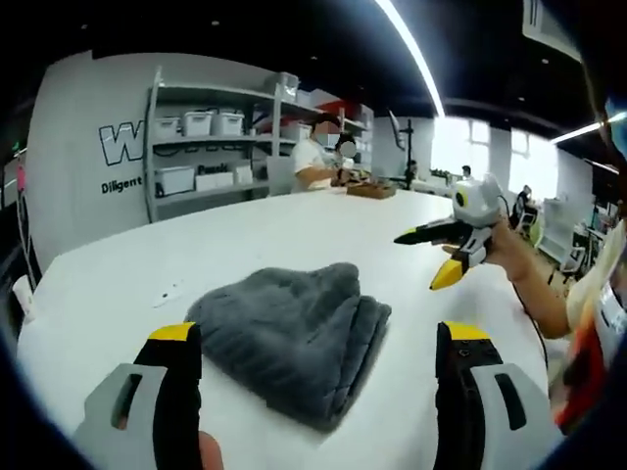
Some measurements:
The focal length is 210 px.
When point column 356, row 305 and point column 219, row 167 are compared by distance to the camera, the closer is point column 356, row 305.
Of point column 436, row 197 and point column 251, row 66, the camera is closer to point column 436, row 197.
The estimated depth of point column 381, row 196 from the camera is 123cm.
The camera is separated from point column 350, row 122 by 356cm.
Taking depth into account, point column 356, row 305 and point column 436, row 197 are 167cm apart.
